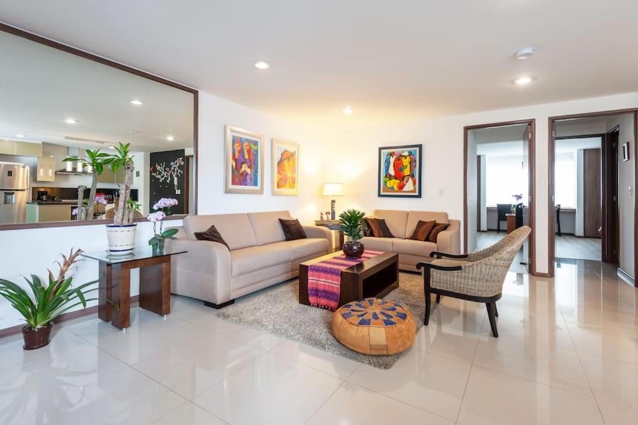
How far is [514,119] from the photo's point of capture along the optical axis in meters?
4.49

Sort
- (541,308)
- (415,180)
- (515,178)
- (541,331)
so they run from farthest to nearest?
(515,178)
(415,180)
(541,308)
(541,331)

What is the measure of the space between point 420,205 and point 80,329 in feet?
15.2

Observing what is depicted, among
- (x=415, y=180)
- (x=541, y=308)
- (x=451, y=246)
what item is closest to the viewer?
(x=541, y=308)

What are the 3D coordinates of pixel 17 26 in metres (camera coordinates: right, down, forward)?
(-2.29, -1.41, 2.37)

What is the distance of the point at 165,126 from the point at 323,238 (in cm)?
251

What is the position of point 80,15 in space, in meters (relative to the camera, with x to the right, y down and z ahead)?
(-1.70, -1.41, 2.22)

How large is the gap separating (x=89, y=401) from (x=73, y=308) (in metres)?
1.53

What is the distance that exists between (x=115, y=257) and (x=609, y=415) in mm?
3323

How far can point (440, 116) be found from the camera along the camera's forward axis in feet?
16.2

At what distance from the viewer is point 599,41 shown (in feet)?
8.40

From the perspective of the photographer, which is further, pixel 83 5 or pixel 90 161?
pixel 90 161

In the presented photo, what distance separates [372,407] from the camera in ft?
5.32

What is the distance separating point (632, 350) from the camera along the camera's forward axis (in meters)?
2.22

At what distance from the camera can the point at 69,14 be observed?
2203 millimetres

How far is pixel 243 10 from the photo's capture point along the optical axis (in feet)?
7.11

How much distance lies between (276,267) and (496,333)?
7.44ft

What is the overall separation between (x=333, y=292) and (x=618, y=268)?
4.73m

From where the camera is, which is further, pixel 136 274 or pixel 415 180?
pixel 415 180

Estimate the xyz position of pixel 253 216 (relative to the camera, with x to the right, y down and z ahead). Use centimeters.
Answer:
(-91, 6, 431)

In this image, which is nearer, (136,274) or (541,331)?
(541,331)

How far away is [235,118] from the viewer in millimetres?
4309

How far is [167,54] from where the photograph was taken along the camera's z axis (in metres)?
2.84
